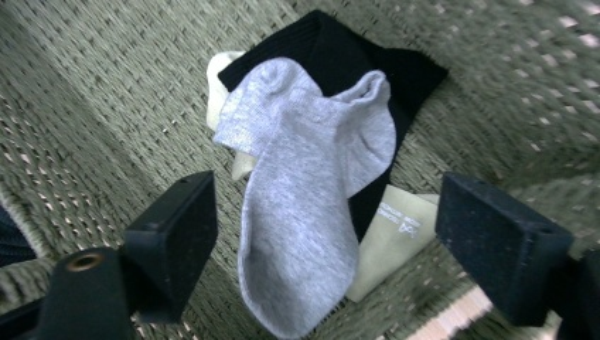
How far away does the spot at (201,189) sit from the point where this was shot? A rough figure will do.
84 mm

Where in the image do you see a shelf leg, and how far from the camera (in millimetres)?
not found

What's the spatial distance between the grey sock at pixel (304,191) and the spot at (357,254)? A rough figure will do.
44 mm

What's the camera's distance to the spot at (38,14)? A rough figure will do.
251 mm

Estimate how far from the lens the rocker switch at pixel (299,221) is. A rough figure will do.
not in view

